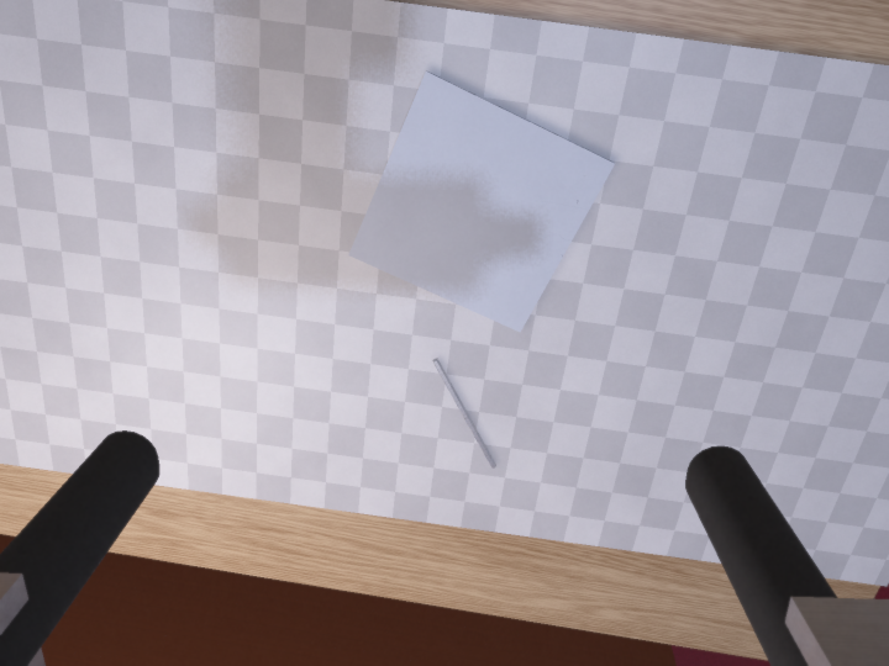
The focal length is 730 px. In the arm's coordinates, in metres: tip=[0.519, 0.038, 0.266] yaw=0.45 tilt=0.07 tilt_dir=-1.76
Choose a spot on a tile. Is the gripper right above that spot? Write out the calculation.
Tile: pixel (478, 202)
Going straight down, the gripper lands at: (467, 187)
Offset right in the picture ≈ 0.005 m
Offset up in the picture ≈ -0.008 m
Picture right, in the arm's axes = (cos(yaw), sin(yaw)) = (cos(0.45), sin(0.45)) = (0.900, 0.435)
Picture up, in the arm's axes = (-sin(yaw), cos(yaw)) = (-0.435, 0.900)
Move = offset right × picture right + offset up × picture up = 0.005 × (0.900, 0.435) + (-0.008) × (-0.435, 0.900) = (0.008, -0.005) m
Target = tip + move = (0.519, 0.038) + (0.008, -0.005) = (0.527, 0.033) m
Length of the move = √(0.008² + (-0.005)²) = 0.009 m
Lined up (within 0.02 m)? 0.009 < 0.02, so yes
